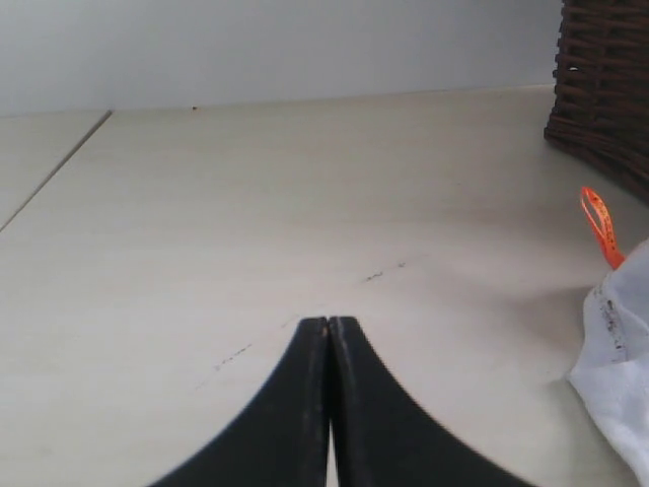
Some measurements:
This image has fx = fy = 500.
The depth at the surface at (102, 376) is 12.8 inches.
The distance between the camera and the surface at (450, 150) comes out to 20.8 inches.
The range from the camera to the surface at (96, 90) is 26.5 inches.
